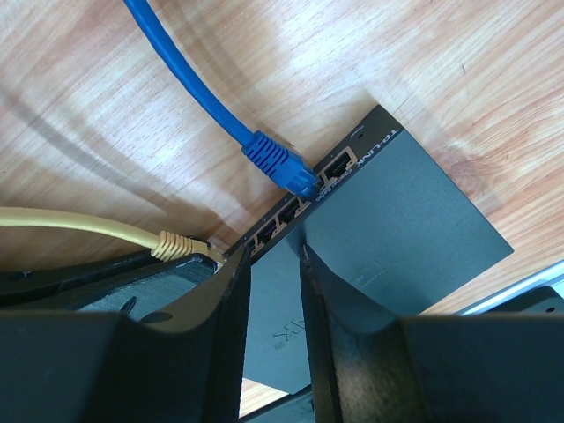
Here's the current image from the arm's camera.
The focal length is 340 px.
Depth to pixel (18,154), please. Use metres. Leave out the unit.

0.133

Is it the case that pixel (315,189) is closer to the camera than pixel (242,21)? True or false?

False

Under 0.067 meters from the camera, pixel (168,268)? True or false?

False

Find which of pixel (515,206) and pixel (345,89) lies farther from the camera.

pixel (515,206)

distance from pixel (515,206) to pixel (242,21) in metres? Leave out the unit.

0.168

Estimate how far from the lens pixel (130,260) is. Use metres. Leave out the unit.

0.154

